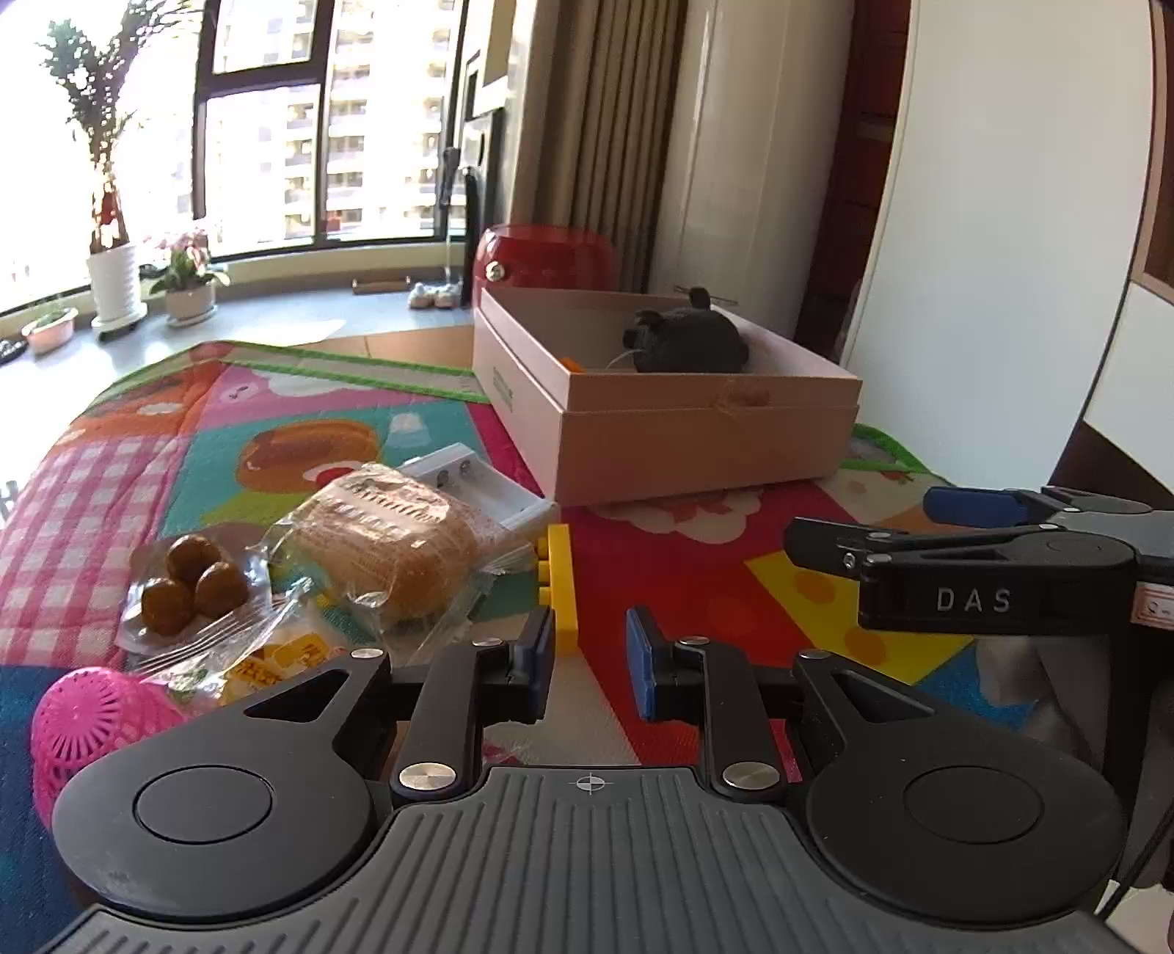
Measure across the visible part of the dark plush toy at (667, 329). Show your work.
Actual size: about 8.2 cm
Edges: (627, 329), (736, 330)
Size in the image = sqrt((736 - 627)^2 + (330 - 329)^2) = 109 px
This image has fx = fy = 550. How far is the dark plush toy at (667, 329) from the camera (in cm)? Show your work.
Distance = focal length * actual size / size in the image = 550 * 8.2 / 109 = 41.4 cm
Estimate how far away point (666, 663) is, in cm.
10.0
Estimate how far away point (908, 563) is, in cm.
13.0
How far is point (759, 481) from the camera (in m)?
0.312
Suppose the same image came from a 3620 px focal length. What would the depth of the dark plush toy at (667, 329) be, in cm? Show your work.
Distance = focal length * actual size / size in the image = 3620 * 8.2 / 109 = 272.3 cm
